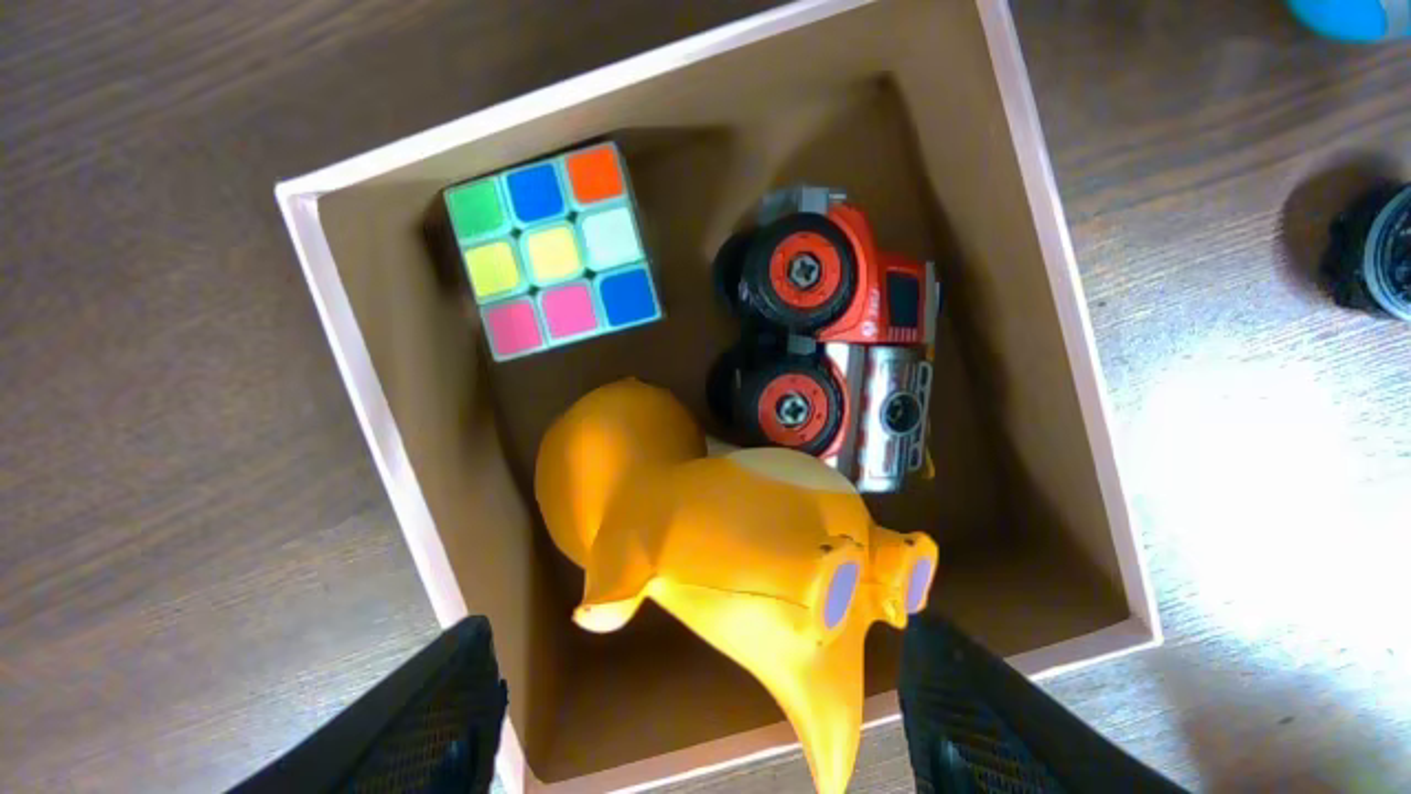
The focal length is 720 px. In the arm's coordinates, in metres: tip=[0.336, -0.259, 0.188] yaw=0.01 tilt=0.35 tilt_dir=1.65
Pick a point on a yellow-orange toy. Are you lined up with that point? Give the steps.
Yellow-orange toy: at (737, 537)
Going straight down, the gripper lands at: (716, 469)
Offset right in the picture: about 0.006 m
Offset up in the picture: about -0.017 m
Picture right, in the arm's axes = (cos(yaw), sin(yaw)) = (cos(0.01), sin(0.01)) = (1.000, 0.010)
Picture up, in the arm's axes = (-sin(yaw), cos(yaw)) = (-0.010, 1.000)
Move = offset right * picture right + offset up * picture up = 0.006 * (1.000, 0.010) + (-0.017) * (-0.010, 1.000) = (0.006, -0.017) m
Target = tip + move = (0.336, -0.259) + (0.006, -0.017) = (0.342, -0.276) m
Length of the move = sqrt(0.006^2 + (-0.017)^2) = 0.018 m
Lined up (within 0.02 m)? 0.018 < 0.02, so yes
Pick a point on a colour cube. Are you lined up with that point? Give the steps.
Colour cube: at (545, 232)
Going straight down, the gripper lands at: (716, 469)
Offset right in the picture: about -0.054 m
Offset up in the picture: about 0.072 m
Picture right, in the arm's axes = (cos(yaw), sin(yaw)) = (cos(0.01), sin(0.01)) = (1.000, 0.010)
Picture up, in the arm's axes = (-sin(yaw), cos(yaw)) = (-0.010, 1.000)
Move = offset right * picture right + offset up * picture up = -0.054 * (1.000, 0.010) + 0.072 * (-0.010, 1.000) = (-0.055, 0.071) m
Target = tip + move = (0.336, -0.259) + (-0.055, 0.071) = (0.281, -0.188) m
Length of the move = sqrt((-0.055)^2 + 0.071^2) = 0.090 m
Lined up (within 0.02 m)? 0.090 >= 0.02, so no
